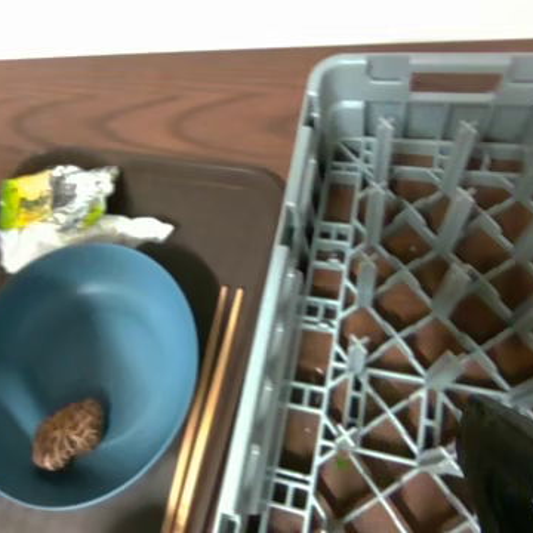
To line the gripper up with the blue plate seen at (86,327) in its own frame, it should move 4.5 inches left and 6.1 inches down.
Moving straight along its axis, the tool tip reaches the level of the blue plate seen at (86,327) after 11.4 inches.
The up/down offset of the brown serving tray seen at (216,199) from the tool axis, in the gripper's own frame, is 2.4 inches down.
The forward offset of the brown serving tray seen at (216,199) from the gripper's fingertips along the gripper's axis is 14.3 inches.
